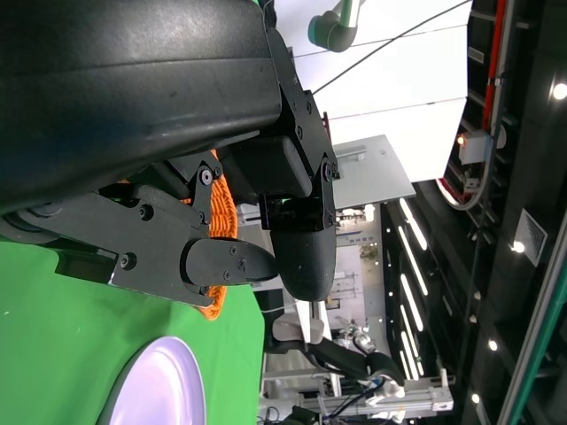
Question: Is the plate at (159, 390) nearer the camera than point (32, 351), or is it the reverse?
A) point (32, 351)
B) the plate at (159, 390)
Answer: A)

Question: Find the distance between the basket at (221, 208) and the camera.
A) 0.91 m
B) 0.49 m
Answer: B)

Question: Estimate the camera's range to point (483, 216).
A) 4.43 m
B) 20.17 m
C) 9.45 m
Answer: A)

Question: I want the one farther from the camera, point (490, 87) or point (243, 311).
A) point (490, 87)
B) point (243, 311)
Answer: A)

